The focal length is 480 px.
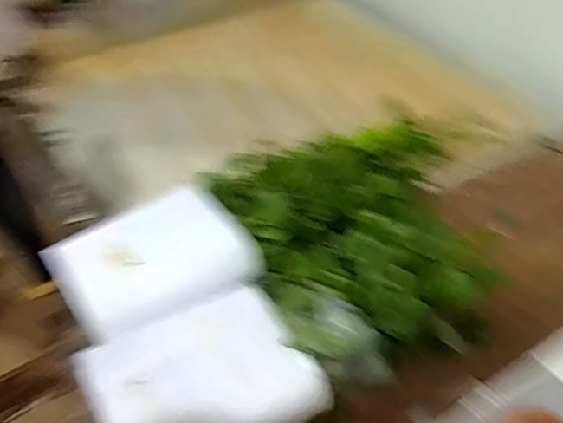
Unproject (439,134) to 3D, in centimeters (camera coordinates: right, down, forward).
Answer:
(33.9, -16.4, 103.7)

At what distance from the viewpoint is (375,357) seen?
57.1 centimetres

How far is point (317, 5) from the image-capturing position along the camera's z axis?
1711mm

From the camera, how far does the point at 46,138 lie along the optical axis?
145.5 centimetres

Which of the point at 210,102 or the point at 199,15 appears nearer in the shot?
the point at 199,15

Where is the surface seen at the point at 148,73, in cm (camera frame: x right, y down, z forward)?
(-39.6, -41.2, 144.1)

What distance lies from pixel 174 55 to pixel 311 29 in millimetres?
528

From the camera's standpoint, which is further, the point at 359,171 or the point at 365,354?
the point at 359,171

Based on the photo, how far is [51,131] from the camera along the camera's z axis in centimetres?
142.5

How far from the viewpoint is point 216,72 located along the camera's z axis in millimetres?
1604

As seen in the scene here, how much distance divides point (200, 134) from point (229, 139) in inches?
4.73

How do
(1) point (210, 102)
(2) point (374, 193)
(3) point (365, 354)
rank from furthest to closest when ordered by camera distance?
(1) point (210, 102), (2) point (374, 193), (3) point (365, 354)

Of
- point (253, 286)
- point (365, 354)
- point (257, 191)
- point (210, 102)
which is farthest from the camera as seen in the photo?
point (210, 102)

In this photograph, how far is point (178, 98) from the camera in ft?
5.256

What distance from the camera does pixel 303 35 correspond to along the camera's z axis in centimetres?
171.2

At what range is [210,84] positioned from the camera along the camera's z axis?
1.629 meters

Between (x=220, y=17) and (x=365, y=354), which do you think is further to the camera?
(x=220, y=17)

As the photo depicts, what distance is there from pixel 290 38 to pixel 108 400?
57.76 inches

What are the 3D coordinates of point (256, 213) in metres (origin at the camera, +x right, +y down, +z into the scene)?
(-0.035, 0.003, 0.687)

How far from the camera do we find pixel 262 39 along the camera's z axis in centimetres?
165.4

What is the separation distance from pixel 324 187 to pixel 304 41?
1.124 meters

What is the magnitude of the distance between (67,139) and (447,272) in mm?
1266

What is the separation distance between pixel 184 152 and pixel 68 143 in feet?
1.351
